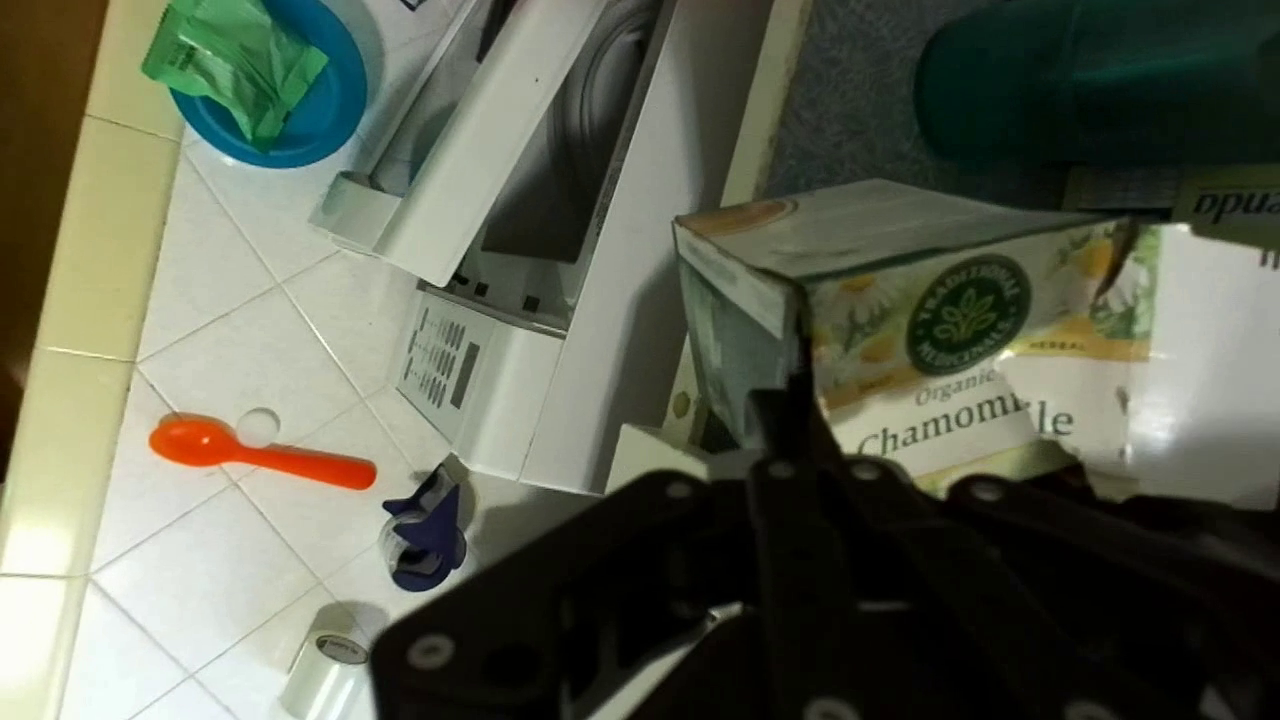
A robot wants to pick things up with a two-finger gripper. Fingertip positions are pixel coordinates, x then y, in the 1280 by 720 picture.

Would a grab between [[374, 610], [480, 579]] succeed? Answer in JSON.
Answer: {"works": false, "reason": "misses"}

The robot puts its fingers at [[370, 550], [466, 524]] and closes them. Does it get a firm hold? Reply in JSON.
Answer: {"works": true}

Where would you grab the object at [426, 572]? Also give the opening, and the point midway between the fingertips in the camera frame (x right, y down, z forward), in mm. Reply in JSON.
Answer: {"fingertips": [[368, 540], [466, 514]], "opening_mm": 80, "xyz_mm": [-186, 135, 604]}

